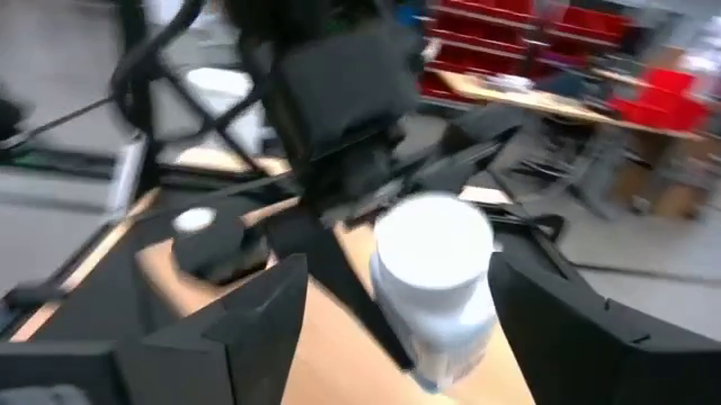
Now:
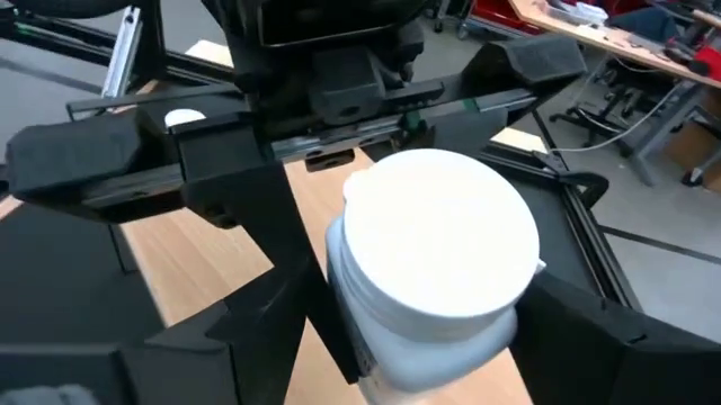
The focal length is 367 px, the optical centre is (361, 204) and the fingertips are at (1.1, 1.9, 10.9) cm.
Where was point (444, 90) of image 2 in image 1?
[427, 158]
